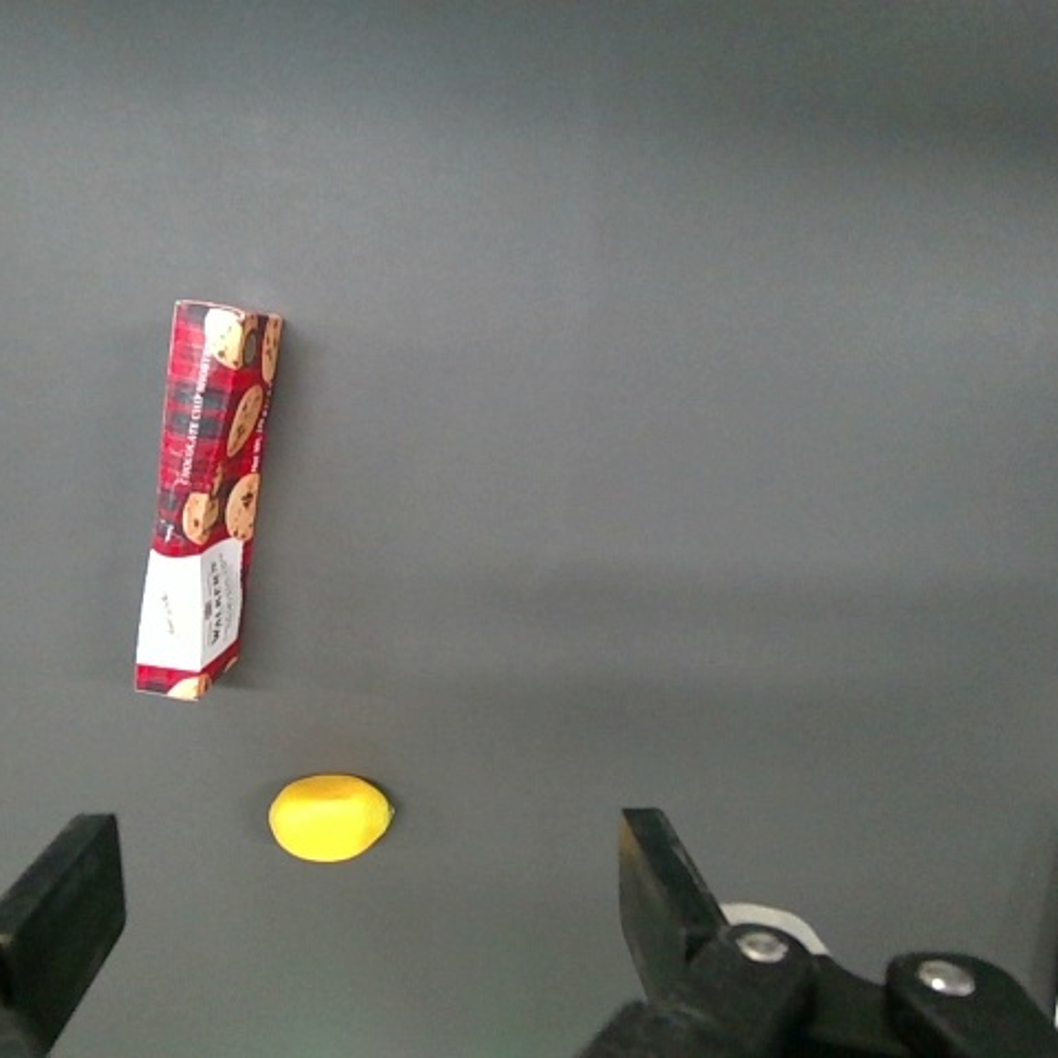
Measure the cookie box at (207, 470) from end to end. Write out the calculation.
Physical size ≈ 22.6 cm
Endpoints: (177, 697), (230, 306)
Size in pixels = √((230 - 177)² + (697 - 306)²) = 395 px
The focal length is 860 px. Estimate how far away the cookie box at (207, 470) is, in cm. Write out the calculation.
Distance from the camera = focal length · physical size / size in pixels = 860 · 22.6 / 395 = 49.2 cm
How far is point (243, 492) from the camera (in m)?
0.533
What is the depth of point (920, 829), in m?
0.617
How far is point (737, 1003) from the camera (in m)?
0.087
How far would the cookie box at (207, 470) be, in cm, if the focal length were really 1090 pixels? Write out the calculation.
Distance from the camera = focal length · physical size / size in pixels = 1090 · 22.6 / 395 = 62.4 cm
